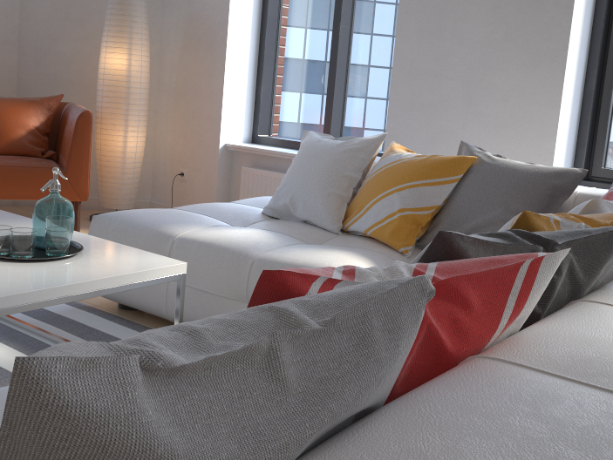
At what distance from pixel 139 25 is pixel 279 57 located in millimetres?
1030

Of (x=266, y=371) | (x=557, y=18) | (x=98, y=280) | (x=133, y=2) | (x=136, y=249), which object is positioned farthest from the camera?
(x=133, y=2)

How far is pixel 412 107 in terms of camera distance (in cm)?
441

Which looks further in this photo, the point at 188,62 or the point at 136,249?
the point at 188,62

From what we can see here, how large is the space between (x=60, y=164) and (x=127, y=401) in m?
4.33

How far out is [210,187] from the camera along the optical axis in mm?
5391

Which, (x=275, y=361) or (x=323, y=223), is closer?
(x=275, y=361)

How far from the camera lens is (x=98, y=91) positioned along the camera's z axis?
5.13 m

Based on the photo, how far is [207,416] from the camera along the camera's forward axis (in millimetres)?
607

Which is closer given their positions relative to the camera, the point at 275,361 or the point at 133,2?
the point at 275,361

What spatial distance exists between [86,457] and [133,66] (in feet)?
15.8

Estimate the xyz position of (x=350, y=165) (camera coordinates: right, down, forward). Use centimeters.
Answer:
(19, -28, 338)

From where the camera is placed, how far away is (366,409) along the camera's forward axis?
2.66 ft

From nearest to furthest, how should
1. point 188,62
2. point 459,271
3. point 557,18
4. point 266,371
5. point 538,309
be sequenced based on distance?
point 266,371, point 459,271, point 538,309, point 557,18, point 188,62

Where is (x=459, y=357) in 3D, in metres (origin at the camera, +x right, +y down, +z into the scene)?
(0.20, 0.17, 1.02)

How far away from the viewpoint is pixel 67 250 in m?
2.41

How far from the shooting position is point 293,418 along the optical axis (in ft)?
2.20

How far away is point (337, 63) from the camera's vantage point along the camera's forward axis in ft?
16.7

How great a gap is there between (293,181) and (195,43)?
2283mm

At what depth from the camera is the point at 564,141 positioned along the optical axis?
13.3ft

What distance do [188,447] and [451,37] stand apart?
3.95m

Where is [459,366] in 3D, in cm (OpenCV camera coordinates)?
(18, 16, 94)

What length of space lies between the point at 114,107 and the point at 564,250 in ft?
14.3
